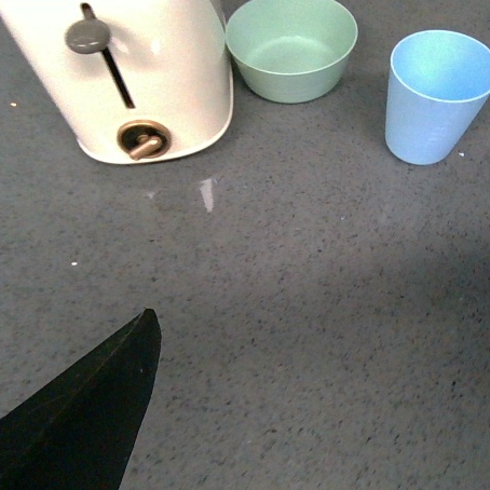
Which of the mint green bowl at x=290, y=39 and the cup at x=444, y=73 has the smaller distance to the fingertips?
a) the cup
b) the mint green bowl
a)
